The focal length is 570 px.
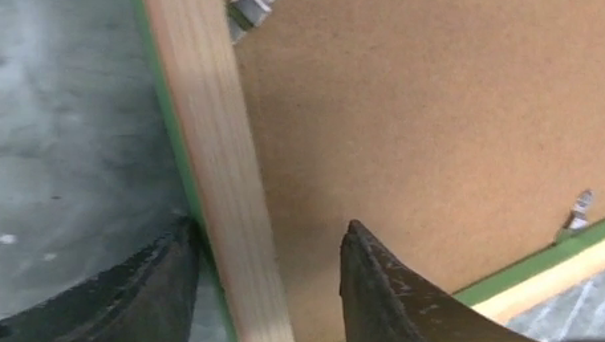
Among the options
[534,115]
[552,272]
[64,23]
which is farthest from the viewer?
[552,272]

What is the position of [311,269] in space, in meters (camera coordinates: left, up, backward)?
(-0.002, -0.028, -0.161)

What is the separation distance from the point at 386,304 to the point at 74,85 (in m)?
0.08

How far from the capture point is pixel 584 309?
0.26m

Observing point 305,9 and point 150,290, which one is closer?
point 150,290

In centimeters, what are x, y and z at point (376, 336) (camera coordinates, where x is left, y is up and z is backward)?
(-1.0, -2.2, -7.6)

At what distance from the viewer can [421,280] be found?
0.10 meters

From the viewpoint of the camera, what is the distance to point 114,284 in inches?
3.76

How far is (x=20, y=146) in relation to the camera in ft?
0.41

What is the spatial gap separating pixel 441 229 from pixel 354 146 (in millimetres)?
47

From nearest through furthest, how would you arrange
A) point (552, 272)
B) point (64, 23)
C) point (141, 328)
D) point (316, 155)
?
point (141, 328)
point (64, 23)
point (316, 155)
point (552, 272)

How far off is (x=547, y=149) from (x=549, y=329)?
10.7 centimetres

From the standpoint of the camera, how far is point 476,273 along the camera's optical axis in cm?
19.4

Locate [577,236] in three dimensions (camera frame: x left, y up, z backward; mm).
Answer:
(-99, -24, -207)

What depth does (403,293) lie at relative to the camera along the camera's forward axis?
0.307ft

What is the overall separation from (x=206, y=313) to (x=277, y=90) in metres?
0.07

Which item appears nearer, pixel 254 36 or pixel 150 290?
pixel 150 290

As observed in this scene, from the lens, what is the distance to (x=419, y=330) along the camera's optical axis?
78 mm

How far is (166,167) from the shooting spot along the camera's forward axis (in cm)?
14.1

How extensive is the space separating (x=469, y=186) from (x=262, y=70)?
0.261ft

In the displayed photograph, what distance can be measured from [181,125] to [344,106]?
0.04 metres

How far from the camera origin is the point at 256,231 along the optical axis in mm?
137
